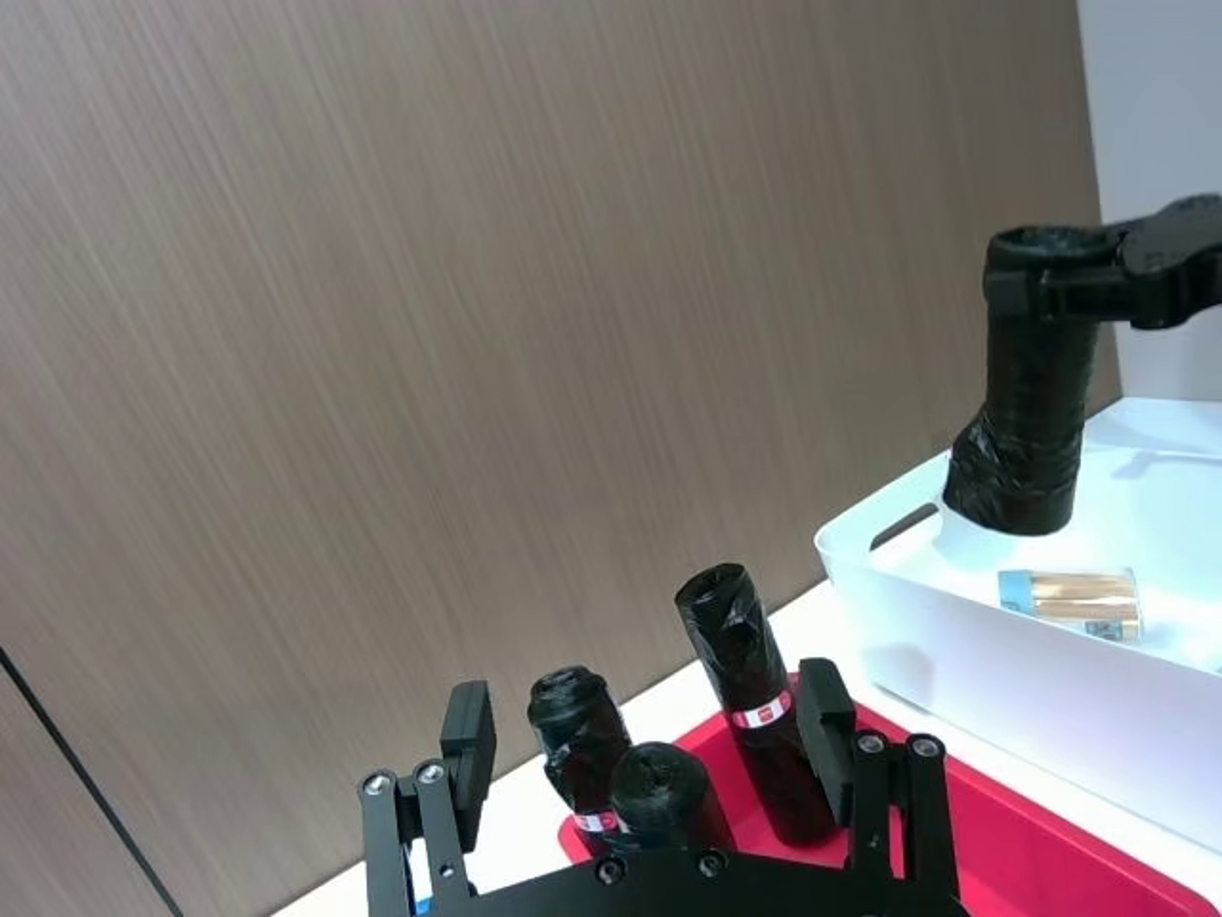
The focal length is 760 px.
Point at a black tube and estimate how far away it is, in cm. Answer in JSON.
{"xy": [718, 602], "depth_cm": 38.8}
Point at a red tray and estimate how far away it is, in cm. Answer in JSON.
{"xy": [1033, 864], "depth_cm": 32.6}
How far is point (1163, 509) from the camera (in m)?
0.487
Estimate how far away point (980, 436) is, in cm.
39.0
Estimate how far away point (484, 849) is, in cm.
50.8
